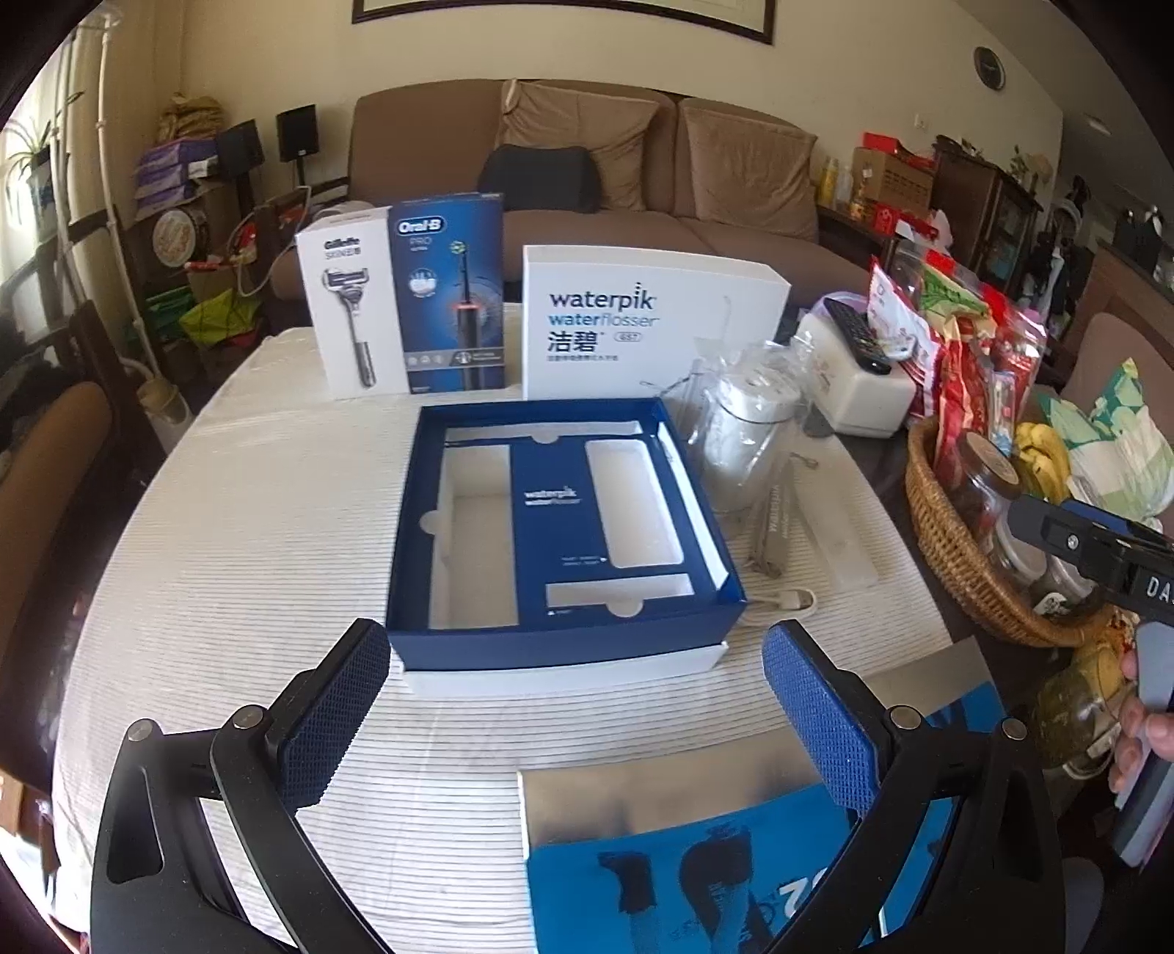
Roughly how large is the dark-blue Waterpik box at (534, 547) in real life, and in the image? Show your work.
Physical size ≈ 19.4 cm
Opposite edges: (395, 551), (723, 542)
Size in the image = √((723 - 395)² + (551 - 542)²) = 328 px
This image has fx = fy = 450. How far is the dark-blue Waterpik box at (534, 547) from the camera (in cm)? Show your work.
Depth = focal length · physical size / size in the image = 450 · 19.4 / 328 = 26.6 cm
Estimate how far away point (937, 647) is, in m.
0.289
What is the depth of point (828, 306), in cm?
52.6
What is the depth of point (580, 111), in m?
1.123
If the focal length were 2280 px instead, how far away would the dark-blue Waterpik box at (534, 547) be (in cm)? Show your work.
Depth = focal length · physical size / size in the image = 2280 · 19.4 / 328 = 134.9 cm
